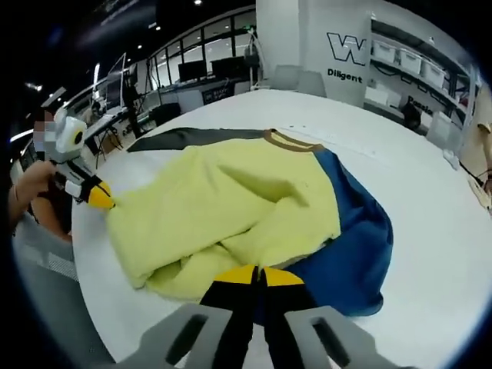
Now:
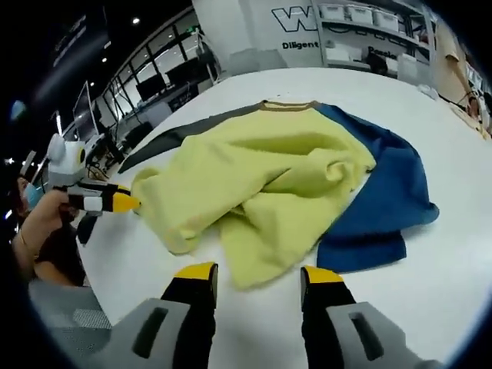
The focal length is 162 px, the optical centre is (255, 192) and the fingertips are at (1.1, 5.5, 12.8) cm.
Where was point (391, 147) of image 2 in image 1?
[368, 222]
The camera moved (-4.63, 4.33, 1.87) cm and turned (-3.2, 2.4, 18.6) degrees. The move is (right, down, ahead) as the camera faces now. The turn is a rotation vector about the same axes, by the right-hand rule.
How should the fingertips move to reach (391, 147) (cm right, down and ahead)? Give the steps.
Match in image 1: (368, 222)
Lens distortion: too large to triangulate
Depth by eye: about 15.7 cm
Right of the camera: about 18.7 cm
Down from the camera: about -6.1 cm
From the fingertips = (right, down, depth) - fingertips = (18.7, -6.1, 15.7) - (1.1, 5.5, 12.8) = (17.6, -11.6, 2.9) cm
Between the fingers? no
